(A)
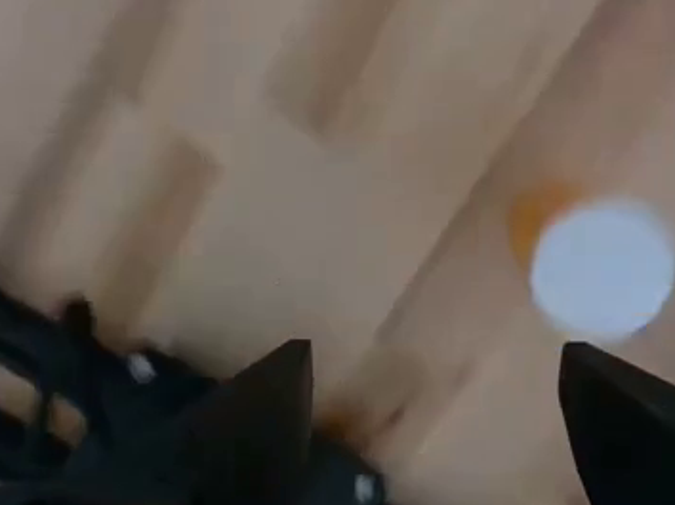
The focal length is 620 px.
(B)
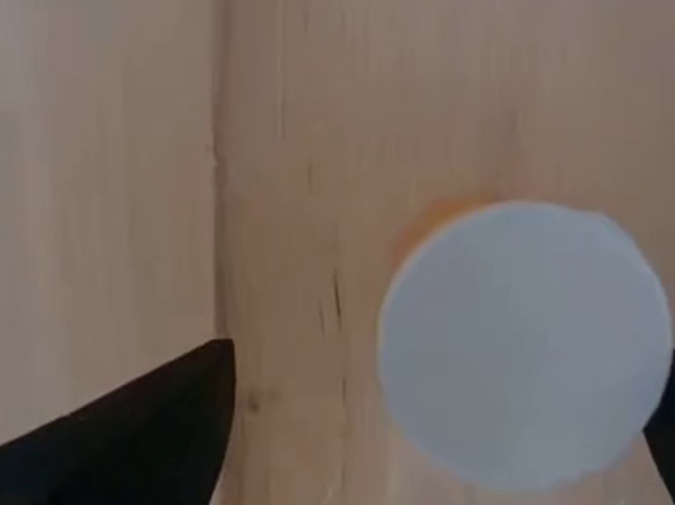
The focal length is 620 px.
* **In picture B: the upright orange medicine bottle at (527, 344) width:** 4.5 centimetres
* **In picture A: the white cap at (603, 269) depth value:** 19.5 centimetres
